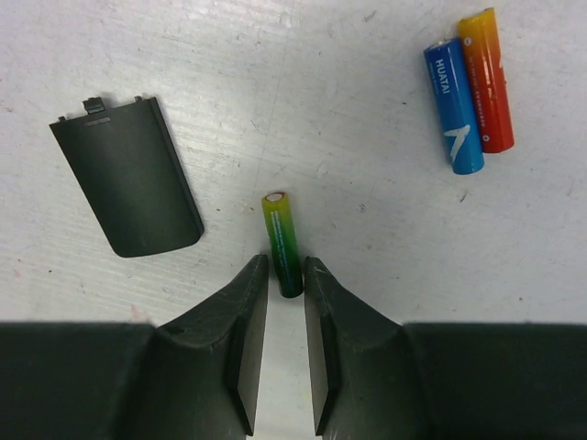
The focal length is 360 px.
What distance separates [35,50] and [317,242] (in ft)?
0.39

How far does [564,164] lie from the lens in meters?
0.13

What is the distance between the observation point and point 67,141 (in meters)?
0.12

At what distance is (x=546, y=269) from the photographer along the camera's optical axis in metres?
0.15

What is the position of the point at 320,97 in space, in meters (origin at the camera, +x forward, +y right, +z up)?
(0.121, 0.010, 0.041)

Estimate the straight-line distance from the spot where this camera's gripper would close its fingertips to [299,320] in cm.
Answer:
3.2

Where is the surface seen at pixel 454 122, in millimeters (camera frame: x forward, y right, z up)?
(115, 52, 31)

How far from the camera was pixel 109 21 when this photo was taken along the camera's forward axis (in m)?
0.11

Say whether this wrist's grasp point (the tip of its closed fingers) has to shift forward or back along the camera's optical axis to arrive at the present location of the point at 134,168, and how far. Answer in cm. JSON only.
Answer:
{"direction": "back", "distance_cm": 2.1}

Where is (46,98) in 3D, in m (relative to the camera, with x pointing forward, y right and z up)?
(0.124, -0.085, 0.042)

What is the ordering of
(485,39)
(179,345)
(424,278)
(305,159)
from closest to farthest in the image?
(179,345) < (485,39) < (305,159) < (424,278)

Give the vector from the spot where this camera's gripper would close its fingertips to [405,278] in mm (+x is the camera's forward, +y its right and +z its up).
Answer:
(2, 51, -6)

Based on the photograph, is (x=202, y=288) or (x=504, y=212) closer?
(x=504, y=212)

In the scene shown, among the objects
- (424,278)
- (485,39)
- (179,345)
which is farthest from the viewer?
(424,278)

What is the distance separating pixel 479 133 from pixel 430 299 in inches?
2.91

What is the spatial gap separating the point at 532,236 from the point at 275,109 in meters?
0.11

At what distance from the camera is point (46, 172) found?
0.446 ft

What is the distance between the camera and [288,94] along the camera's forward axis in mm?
121

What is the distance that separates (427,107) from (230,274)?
0.10 m

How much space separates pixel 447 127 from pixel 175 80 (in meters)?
0.09

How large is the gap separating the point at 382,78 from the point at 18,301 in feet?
0.60

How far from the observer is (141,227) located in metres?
0.14

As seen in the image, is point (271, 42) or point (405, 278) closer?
point (271, 42)

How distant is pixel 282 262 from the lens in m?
0.14

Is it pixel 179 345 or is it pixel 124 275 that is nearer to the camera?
pixel 179 345

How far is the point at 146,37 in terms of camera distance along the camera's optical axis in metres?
0.11

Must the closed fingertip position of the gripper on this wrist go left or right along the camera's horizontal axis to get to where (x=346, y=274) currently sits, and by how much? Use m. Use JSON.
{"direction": "right", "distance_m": 0.026}
